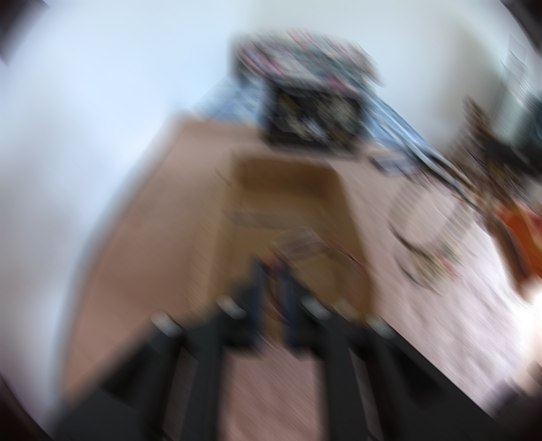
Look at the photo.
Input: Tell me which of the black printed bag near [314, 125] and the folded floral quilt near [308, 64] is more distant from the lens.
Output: folded floral quilt
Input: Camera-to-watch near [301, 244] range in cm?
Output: 12.5
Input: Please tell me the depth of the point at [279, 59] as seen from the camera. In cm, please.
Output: 83.0
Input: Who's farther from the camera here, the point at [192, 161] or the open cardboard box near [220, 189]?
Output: point at [192, 161]
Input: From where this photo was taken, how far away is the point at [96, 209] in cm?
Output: 24.0
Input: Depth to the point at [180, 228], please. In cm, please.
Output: 27.4
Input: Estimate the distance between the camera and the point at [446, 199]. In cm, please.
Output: 43.1
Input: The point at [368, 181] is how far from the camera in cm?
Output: 41.5
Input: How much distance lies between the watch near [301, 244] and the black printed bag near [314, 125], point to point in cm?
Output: 37.0
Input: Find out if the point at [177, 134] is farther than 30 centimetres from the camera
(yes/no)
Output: Yes
